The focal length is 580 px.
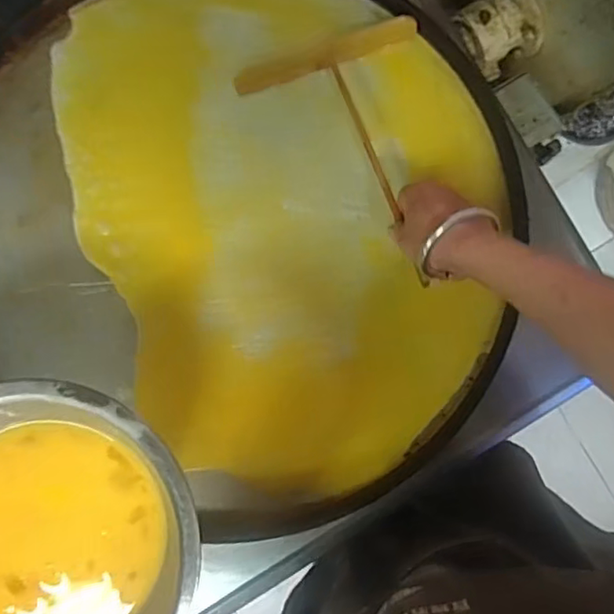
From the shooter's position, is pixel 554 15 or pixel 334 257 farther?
pixel 554 15

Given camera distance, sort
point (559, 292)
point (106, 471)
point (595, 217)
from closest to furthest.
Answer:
1. point (559, 292)
2. point (106, 471)
3. point (595, 217)

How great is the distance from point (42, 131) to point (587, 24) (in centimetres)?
62.8

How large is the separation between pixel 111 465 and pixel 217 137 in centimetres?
31.2

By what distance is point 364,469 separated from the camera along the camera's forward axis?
53.4 centimetres

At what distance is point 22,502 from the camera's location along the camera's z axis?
38.6 cm

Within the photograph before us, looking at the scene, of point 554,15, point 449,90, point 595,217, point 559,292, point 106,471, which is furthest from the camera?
point 595,217

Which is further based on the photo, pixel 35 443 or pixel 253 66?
pixel 253 66

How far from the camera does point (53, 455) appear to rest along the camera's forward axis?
0.39 metres

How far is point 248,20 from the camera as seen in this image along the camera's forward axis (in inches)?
21.55

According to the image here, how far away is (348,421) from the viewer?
0.55 meters

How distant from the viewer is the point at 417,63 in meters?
0.53

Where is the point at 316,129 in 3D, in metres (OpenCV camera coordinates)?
(0.013, -0.170, 0.547)

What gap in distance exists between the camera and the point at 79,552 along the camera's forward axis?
1.254 ft

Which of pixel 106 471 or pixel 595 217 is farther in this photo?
pixel 595 217

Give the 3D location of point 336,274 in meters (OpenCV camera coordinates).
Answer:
(0.032, -0.032, 0.553)

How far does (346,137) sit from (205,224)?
0.513ft

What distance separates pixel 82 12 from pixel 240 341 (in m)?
0.34

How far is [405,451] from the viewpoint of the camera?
1.736 feet

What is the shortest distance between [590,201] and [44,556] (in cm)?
129.0

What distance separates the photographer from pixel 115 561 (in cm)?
38.2

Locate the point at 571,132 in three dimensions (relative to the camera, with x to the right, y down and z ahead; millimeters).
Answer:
(444, -293, 905)

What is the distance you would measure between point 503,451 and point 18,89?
2.231ft
